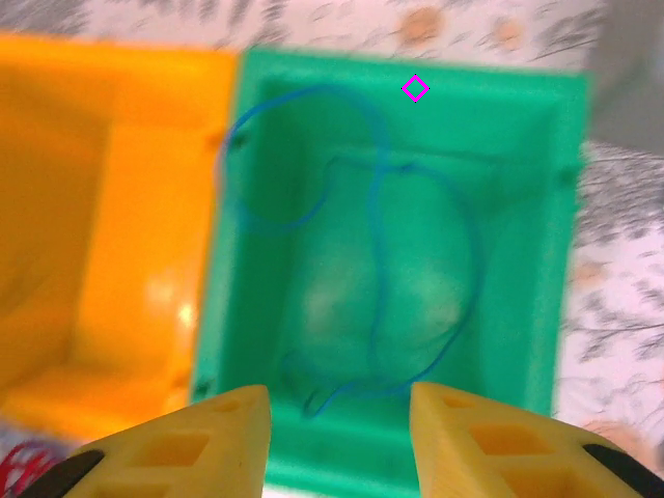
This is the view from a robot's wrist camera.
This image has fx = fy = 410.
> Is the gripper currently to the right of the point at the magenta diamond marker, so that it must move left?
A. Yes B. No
B.
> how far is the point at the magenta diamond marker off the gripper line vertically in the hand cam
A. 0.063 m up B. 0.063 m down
A.
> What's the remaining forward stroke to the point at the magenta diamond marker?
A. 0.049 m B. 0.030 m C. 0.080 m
C.
